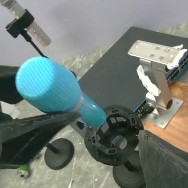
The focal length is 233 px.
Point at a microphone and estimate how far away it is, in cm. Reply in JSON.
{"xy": [52, 88], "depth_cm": 18.0}
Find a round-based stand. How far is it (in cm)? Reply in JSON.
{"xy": [130, 178], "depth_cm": 59.8}
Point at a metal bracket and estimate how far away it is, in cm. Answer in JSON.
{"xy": [157, 77], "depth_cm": 50.4}
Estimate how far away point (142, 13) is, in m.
0.846
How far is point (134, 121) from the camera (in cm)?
41.3
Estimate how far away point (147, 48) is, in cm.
46.3
